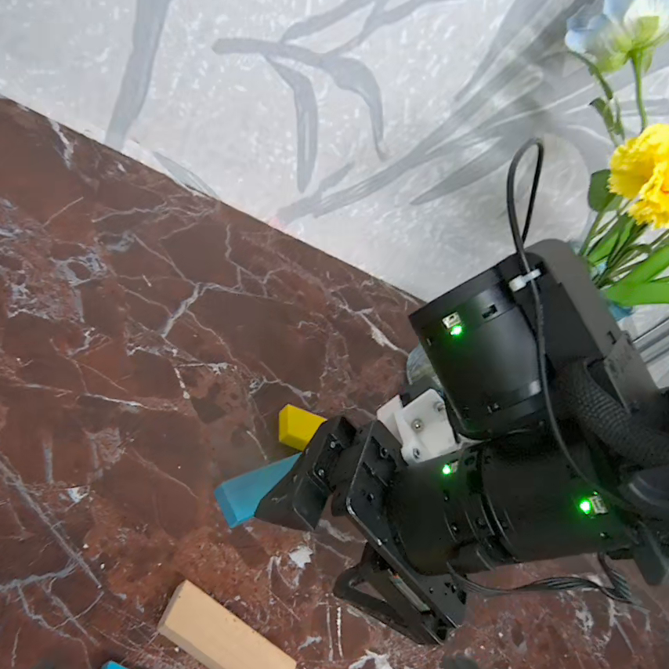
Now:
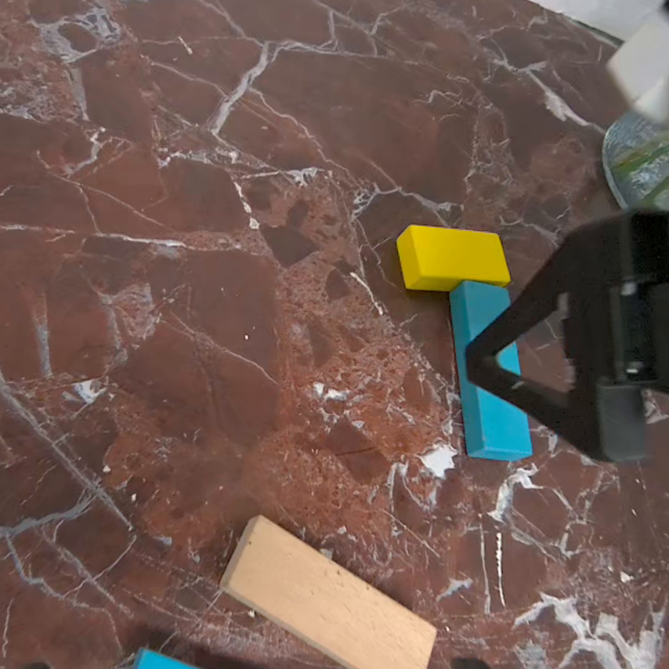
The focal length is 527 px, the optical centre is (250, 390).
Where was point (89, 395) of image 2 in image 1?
[76, 497]
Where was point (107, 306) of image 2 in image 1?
[91, 440]
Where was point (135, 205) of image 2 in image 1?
[111, 378]
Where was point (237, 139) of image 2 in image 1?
[177, 342]
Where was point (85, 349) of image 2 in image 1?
[75, 467]
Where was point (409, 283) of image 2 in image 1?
[281, 440]
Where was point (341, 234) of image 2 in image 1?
[241, 406]
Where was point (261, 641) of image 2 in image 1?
[181, 668]
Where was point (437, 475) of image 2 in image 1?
[299, 566]
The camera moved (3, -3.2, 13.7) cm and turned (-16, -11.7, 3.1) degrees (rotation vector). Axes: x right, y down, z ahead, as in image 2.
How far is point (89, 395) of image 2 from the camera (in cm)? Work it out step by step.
Match in image 1: (76, 497)
Lens distortion: small
With the camera's turn undone = (76, 497) rotated by (16, 11.7, -3.1) degrees = (194, 352)
Disparity in x = 194 - 89 = 105 px
Pixels from centre = 194 - 250 = -56 px
Depth = (focal length · move right - pixels from centre · move ahead) / disparity = (527 · 3 - (-56) · 13.7) / 105 = (1581 - (-767.2)) / 105 = 2348.2 / 105 = 22.4 cm
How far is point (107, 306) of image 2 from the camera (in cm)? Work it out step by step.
Match in image 1: (91, 440)
Lens distortion: small
With the camera's turn undone = (91, 440) rotated by (16, 11.7, -3.1) degrees = (201, 298)
Disparity in x = 201 - 107 = 94 px
Pixels from centre = 201 - 250 = -49 px
Depth = (focal length · move right - pixels from centre · move ahead) / disparity = (527 · 3 - (-49) · 13.7) / 94 = (1581 - (-671.3)) / 94 = 2252.3 / 94 = 24.0 cm
